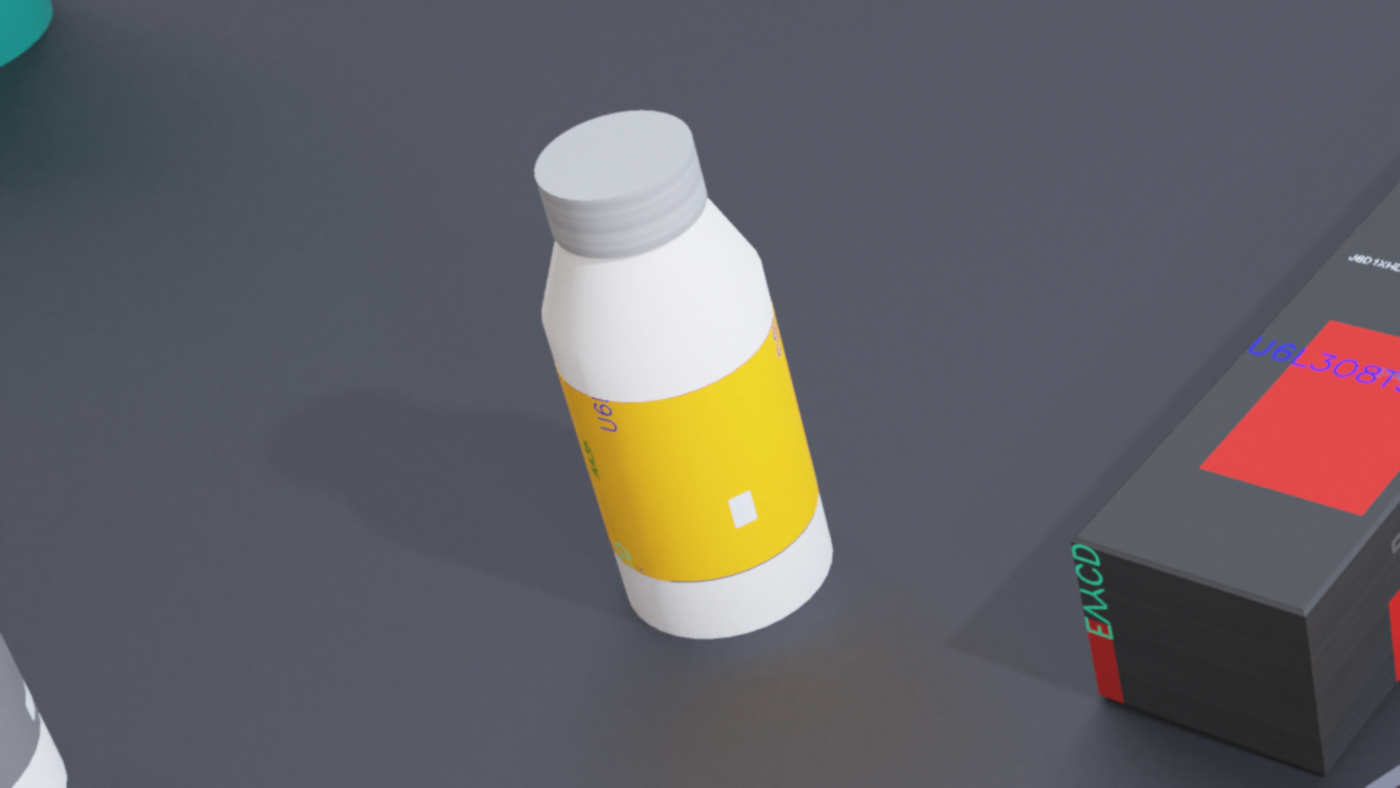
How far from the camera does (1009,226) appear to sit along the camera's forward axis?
656 millimetres

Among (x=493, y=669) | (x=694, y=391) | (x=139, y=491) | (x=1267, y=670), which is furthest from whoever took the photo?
(x=139, y=491)

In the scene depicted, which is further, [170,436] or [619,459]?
[170,436]

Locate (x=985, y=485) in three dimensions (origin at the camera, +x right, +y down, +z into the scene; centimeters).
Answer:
(5.9, 1.9, 58.2)

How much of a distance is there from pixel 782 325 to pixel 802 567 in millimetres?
97

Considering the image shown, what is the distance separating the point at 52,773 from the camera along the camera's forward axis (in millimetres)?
564

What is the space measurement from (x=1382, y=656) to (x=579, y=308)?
0.521 ft

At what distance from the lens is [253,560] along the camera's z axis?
0.617 metres

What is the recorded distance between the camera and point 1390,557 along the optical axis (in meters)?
0.494

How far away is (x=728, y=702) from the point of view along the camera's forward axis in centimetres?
54.6

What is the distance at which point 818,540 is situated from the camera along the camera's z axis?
56.5 centimetres

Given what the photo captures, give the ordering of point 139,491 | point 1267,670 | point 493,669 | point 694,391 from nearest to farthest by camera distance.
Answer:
point 1267,670 < point 694,391 < point 493,669 < point 139,491

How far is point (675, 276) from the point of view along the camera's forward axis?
519 millimetres

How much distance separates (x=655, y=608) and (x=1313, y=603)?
143 millimetres

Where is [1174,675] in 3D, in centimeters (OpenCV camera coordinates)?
(8.5, 5.1, 50.6)

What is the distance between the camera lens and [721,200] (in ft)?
2.274

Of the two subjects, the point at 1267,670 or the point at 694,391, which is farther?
the point at 694,391

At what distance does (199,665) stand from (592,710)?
0.093m

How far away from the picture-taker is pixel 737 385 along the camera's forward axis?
53.1 centimetres

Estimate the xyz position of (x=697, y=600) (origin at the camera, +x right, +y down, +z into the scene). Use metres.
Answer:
(0.000, 0.041, 0.557)

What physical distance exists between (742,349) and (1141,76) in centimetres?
20.8

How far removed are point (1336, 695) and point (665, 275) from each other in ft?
0.465

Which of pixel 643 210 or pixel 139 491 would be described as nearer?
pixel 643 210
